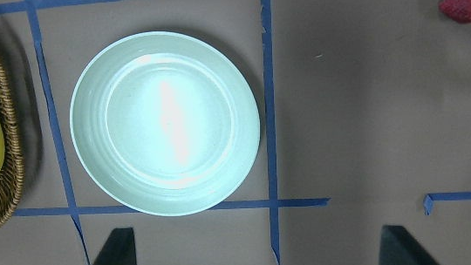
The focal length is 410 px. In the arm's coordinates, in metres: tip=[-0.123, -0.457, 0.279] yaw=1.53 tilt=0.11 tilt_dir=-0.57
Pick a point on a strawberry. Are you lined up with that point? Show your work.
Strawberry: pixel (466, 7)
Where the gripper would land: (259, 94)
Gap right in the picture ≈ 0.183 m
Gap up in the picture ≈ 0.084 m
Picture right, in the arm's axes = (cos(yaw), sin(yaw)) = (cos(1.53), sin(1.53)) = (0.041, 0.999)
Picture up, in the arm's axes = (-sin(yaw), cos(yaw)) = (-0.999, 0.041)
Move = gap right × picture right + gap up × picture up = 0.183 × (0.041, 0.999) + 0.084 × (-0.999, 0.041) = (-0.076, 0.186) m
Goal = tip + move = (-0.123, -0.457) + (-0.076, 0.186) = (-0.199, -0.271) m
Length of the move = √((-0.076)² + 0.186²) = 0.201 m
Lined up (within 0.02 m)? 0.201 ≥ 0.02, so no
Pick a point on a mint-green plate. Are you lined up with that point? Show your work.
Mint-green plate: pixel (165, 118)
Where the gripper would land: (259, 94)
Gap right in the picture ≈ -0.099 m
Gap up in the picture ≈ -0.024 m
Picture right, in the arm's axes = (cos(yaw), sin(yaw)) = (cos(1.53), sin(1.53)) = (0.041, 0.999)
Picture up, in the arm's axes = (-sin(yaw), cos(yaw)) = (-0.999, 0.041)
Move = gap right × picture right + gap up × picture up = -0.099 × (0.041, 0.999) + (-0.024) × (-0.999, 0.041) = (0.020, -0.100) m
Goal = tip + move = (-0.123, -0.457) + (0.020, -0.100) = (-0.103, -0.557) m
Length of the move = √(0.020² + (-0.100)²) = 0.102 m
Lined up (within 0.02 m)? 0.102 ≥ 0.02, so no
